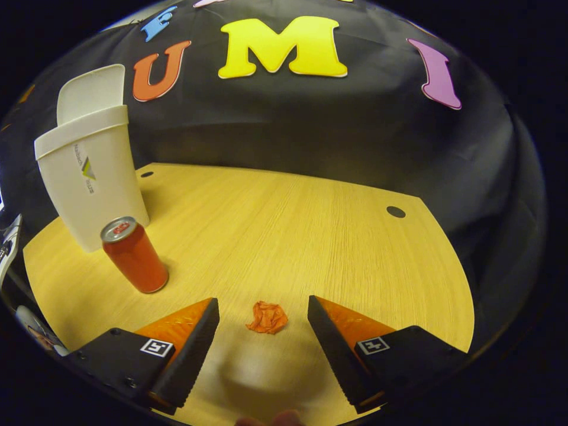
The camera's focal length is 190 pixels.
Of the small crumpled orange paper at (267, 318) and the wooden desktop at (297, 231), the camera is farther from the wooden desktop.
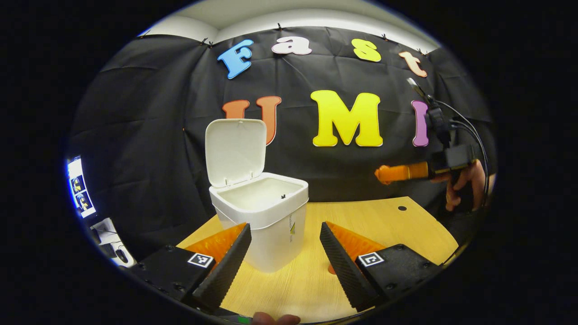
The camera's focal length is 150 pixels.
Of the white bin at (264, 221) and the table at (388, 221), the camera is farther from the table.
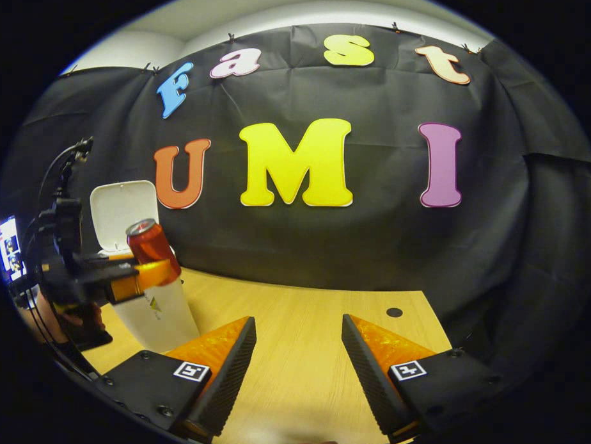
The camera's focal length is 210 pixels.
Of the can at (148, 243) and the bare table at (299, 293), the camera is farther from the bare table.
